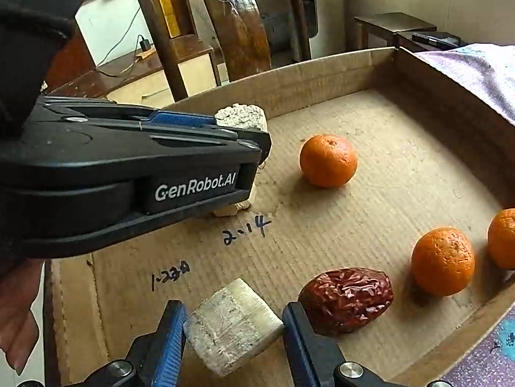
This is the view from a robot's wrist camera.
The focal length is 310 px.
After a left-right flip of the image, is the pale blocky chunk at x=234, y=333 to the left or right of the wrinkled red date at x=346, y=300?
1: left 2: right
2
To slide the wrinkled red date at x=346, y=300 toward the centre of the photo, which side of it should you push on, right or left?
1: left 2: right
2
